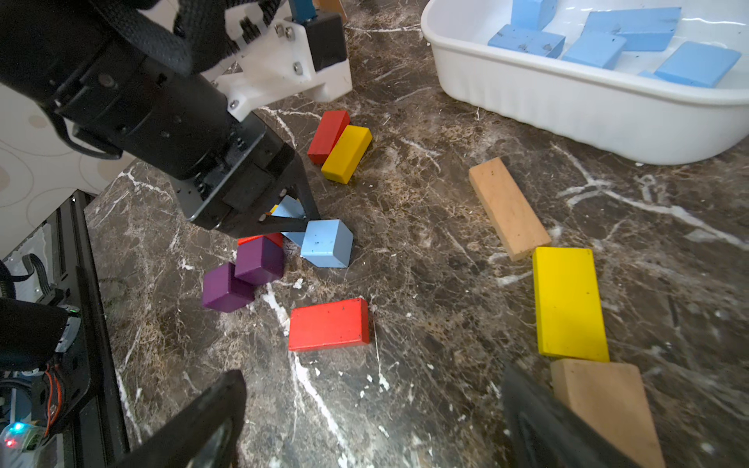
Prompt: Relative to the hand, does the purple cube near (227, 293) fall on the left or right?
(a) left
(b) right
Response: (a)

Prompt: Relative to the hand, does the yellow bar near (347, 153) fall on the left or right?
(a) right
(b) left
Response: (b)

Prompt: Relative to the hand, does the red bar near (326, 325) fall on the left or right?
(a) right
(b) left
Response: (b)

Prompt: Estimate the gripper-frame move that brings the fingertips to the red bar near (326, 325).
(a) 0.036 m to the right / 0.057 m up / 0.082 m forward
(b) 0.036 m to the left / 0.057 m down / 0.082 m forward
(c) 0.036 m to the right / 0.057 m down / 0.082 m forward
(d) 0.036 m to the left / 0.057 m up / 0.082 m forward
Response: (b)

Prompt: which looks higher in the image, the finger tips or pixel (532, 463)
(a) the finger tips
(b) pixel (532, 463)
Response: (a)

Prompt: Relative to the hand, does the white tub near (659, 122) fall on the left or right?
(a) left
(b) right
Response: (b)

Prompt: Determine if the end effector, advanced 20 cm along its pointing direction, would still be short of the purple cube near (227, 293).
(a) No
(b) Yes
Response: (a)

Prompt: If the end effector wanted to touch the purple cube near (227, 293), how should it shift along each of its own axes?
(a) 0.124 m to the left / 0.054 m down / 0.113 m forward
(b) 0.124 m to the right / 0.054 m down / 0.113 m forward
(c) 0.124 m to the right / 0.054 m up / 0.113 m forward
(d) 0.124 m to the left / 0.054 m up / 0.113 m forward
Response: (a)

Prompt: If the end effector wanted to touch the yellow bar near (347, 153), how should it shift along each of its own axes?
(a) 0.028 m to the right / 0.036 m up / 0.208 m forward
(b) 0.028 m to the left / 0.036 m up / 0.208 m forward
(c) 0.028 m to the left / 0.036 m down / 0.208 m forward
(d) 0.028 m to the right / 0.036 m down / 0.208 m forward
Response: (b)

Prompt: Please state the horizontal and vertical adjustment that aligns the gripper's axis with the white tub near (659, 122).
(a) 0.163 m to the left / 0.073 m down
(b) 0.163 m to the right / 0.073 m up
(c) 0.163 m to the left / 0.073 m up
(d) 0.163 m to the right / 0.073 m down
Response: (b)

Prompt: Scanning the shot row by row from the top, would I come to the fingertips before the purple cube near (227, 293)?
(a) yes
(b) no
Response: (b)

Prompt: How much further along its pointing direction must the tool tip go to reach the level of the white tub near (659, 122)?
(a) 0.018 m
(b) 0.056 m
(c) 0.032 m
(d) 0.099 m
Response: (d)

